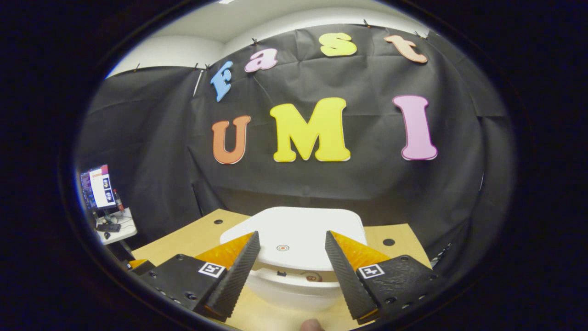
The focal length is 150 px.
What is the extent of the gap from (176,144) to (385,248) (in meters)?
1.393

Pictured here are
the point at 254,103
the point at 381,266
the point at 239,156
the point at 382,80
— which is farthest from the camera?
the point at 239,156

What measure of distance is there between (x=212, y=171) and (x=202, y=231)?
0.432m

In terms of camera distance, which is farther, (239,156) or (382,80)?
(239,156)

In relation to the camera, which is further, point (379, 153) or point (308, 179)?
point (308, 179)

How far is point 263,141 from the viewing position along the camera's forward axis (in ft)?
2.227

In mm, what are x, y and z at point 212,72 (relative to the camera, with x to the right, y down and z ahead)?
(-665, -892, 749)

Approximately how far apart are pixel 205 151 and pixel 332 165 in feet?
2.631

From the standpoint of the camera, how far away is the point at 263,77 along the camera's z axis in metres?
0.623

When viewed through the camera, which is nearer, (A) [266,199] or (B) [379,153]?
(B) [379,153]

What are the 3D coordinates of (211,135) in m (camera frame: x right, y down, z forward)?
(-0.548, -0.259, 0.803)

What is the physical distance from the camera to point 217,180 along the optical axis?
823 millimetres

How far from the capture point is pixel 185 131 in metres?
0.833

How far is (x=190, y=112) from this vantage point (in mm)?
843

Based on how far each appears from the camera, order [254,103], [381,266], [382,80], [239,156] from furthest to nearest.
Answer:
[239,156], [254,103], [382,80], [381,266]

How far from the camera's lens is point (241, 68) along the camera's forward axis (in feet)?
2.187

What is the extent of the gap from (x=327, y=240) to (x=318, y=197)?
49.4cm

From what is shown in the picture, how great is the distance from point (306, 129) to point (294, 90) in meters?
0.231

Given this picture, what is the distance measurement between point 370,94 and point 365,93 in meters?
0.020

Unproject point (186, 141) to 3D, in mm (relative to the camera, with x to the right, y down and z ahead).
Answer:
(-831, -251, 849)

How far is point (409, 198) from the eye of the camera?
1.528ft

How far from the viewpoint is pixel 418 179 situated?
1.414 ft

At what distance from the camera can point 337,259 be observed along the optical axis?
0.094 meters
